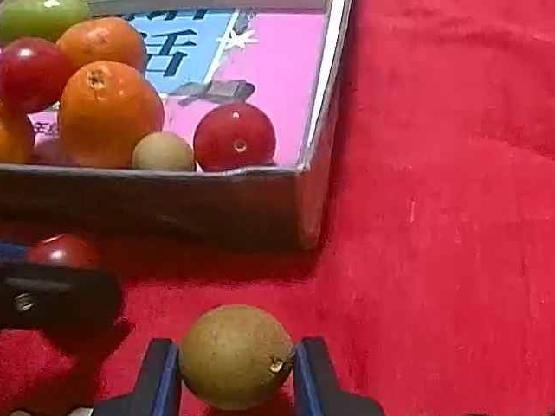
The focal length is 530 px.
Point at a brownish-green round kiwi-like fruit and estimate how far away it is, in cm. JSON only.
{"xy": [235, 356], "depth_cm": 11.0}
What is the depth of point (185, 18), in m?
0.272
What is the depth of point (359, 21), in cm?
24.4
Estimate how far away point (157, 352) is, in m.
0.112
